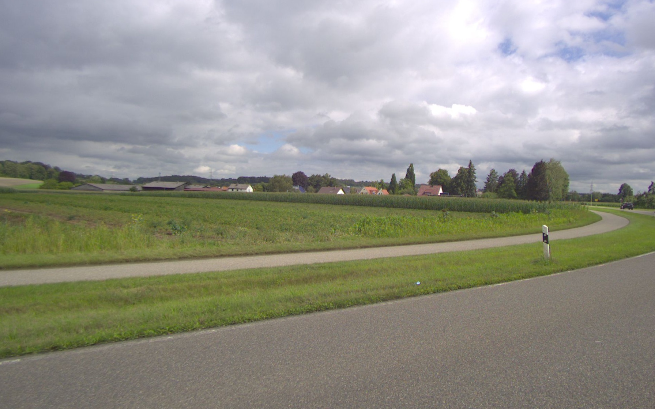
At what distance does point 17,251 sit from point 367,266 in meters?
9.22

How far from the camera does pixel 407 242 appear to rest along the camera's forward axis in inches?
559

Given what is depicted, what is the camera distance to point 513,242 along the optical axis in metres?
13.7

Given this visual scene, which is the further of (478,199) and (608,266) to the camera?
(478,199)

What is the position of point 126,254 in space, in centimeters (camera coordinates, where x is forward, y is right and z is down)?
(982, -541, 130)

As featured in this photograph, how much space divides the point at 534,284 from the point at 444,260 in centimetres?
302

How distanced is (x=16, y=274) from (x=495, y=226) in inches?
829

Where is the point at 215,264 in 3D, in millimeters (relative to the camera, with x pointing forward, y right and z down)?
(8936, -2746, 1417)

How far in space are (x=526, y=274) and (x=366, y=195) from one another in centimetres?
6491

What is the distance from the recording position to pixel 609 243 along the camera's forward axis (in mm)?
13850

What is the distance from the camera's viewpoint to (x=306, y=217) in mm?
29682

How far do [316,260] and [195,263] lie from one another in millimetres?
3023

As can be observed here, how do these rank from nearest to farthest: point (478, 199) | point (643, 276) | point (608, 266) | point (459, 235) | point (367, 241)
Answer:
point (643, 276), point (608, 266), point (367, 241), point (459, 235), point (478, 199)

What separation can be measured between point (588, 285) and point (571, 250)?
592 centimetres

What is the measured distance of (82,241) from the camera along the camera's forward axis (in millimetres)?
10441

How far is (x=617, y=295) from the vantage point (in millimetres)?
6088

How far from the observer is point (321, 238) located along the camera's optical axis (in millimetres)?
14082

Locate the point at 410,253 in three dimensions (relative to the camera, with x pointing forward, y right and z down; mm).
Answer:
(10686, 2466, 1408)

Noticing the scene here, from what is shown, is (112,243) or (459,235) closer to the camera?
(112,243)

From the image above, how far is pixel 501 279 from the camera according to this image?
741 centimetres

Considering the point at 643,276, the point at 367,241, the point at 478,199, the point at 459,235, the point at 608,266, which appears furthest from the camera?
the point at 478,199

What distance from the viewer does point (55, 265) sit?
28.3 feet

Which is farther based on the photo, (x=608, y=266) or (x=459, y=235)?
(x=459, y=235)
